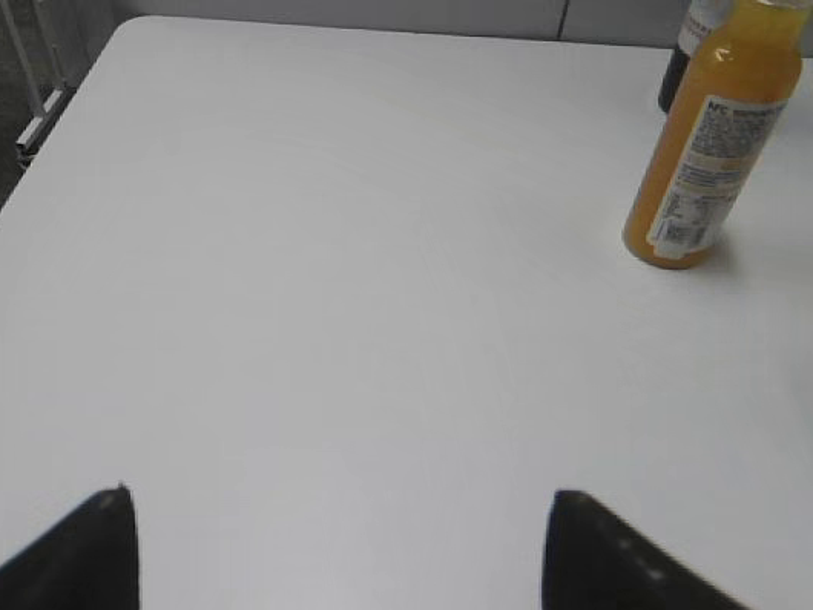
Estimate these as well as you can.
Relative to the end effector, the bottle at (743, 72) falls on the right.
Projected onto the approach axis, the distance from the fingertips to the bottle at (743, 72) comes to 30.9 centimetres.
